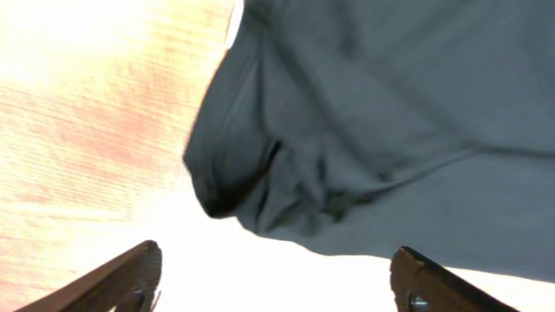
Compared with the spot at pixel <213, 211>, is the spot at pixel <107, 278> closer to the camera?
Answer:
yes
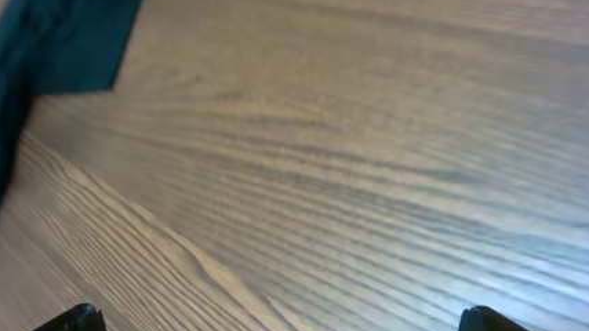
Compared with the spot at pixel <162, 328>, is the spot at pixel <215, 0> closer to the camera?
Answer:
no
